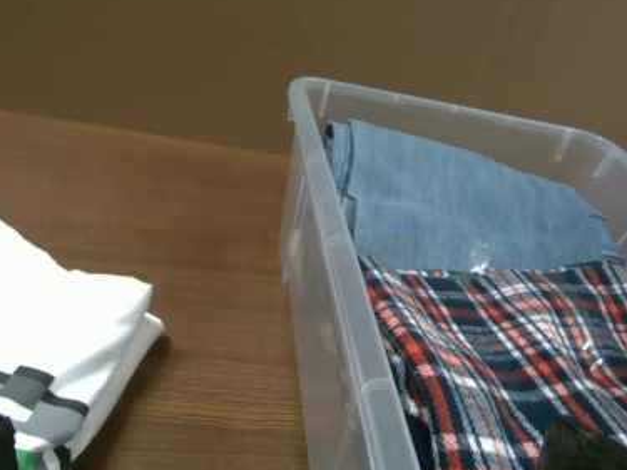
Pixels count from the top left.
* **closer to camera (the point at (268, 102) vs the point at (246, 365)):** The point at (246, 365)
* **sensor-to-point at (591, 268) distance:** 0.312 metres
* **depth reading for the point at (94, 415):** 0.259 metres
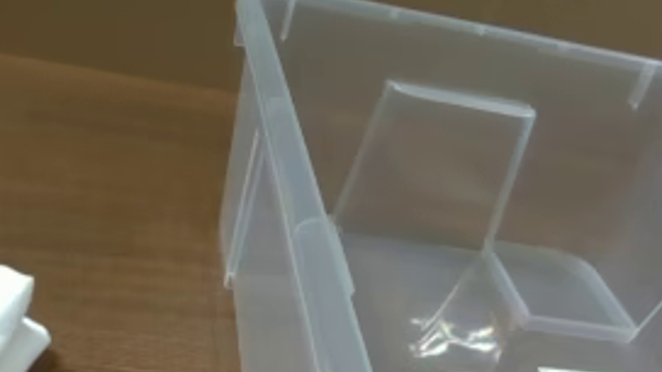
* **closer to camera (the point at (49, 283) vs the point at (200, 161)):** The point at (49, 283)
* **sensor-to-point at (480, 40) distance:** 0.451 metres
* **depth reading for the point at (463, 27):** 0.448 metres
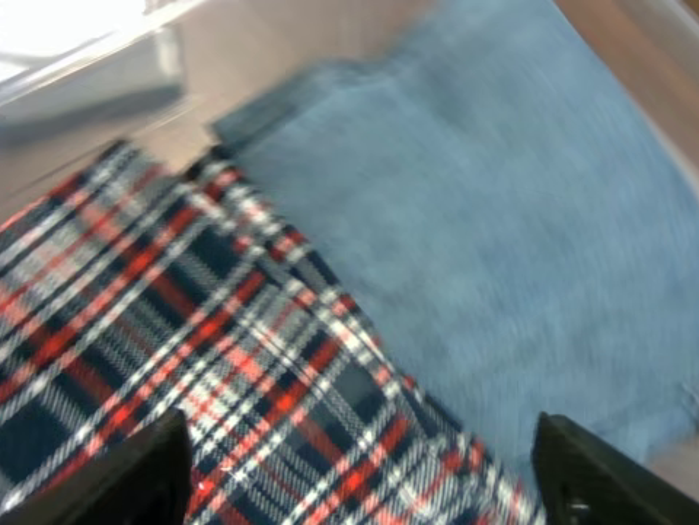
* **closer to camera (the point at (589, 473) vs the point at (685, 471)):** The point at (589, 473)
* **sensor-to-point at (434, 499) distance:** 0.150 metres
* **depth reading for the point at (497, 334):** 0.192 metres
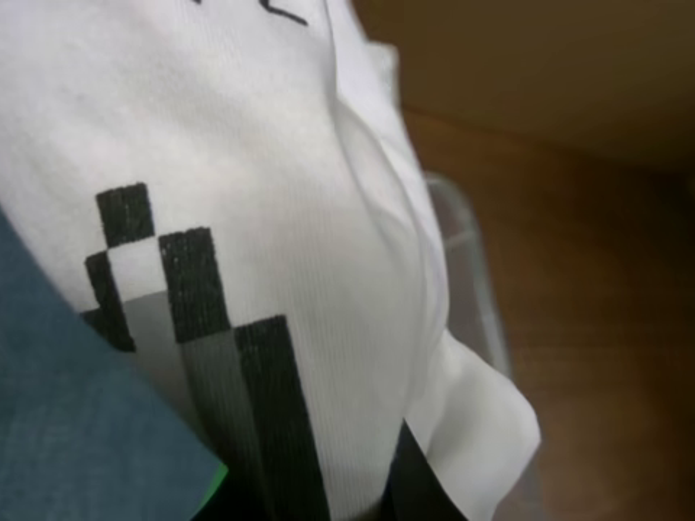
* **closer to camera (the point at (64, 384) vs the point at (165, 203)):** The point at (165, 203)
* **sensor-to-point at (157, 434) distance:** 0.176 metres
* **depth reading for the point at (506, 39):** 0.382 metres
